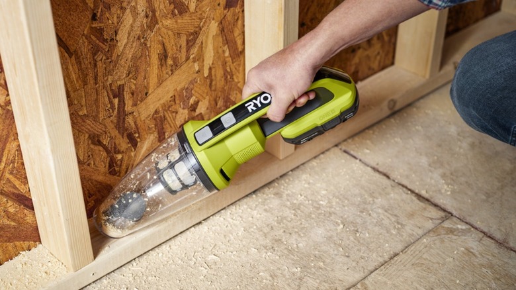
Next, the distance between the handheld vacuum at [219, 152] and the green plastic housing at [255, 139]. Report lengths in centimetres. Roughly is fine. Just about 5 centimetres.
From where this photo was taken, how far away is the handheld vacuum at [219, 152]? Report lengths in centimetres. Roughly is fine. 132 centimetres.
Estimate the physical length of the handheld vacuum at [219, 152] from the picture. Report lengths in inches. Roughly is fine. Roughly 16 inches at its longest.
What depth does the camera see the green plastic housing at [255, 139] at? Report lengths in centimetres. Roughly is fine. 131 centimetres or so.
